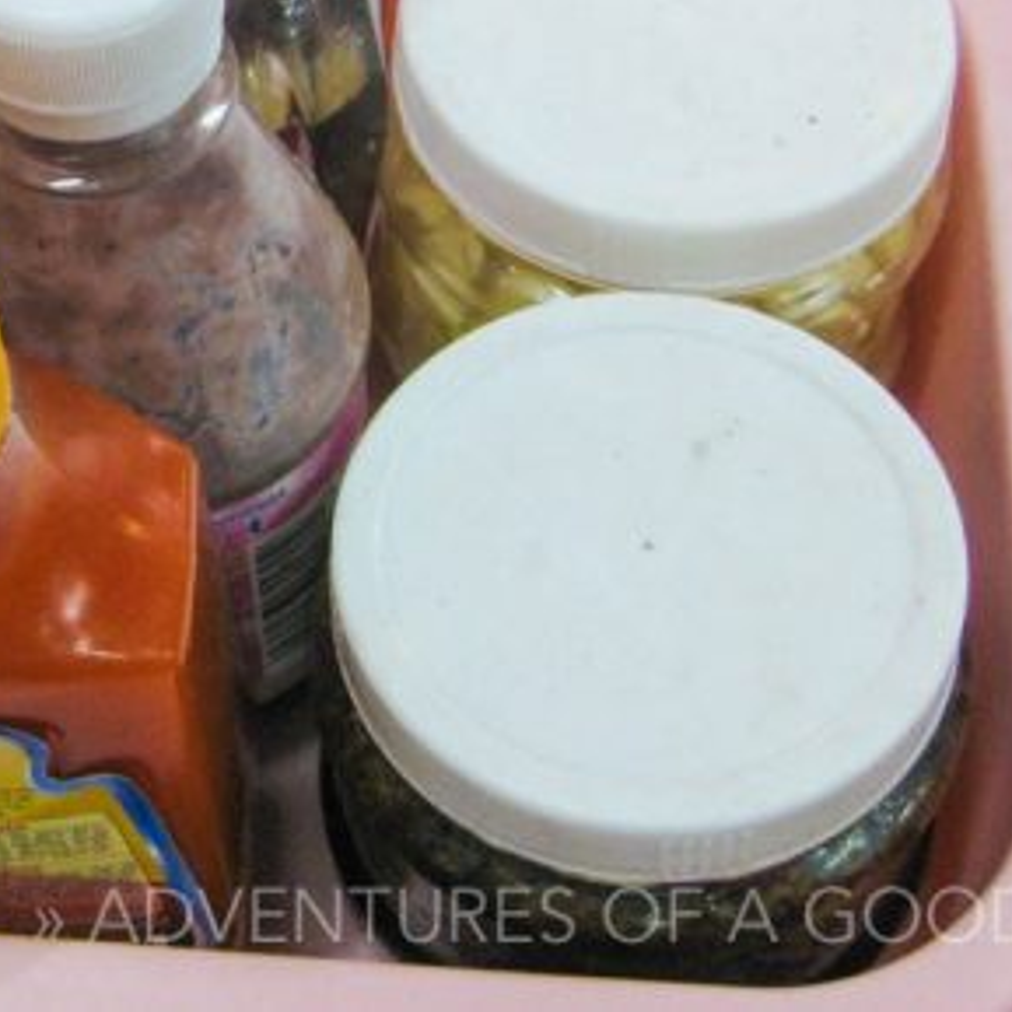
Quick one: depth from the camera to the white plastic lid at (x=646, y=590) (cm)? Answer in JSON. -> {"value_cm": 51}
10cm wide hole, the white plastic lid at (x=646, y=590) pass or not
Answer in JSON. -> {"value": true}
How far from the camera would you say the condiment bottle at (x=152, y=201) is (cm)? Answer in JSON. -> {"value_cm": 52}
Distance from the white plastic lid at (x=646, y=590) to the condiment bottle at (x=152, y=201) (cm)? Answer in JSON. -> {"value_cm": 8}
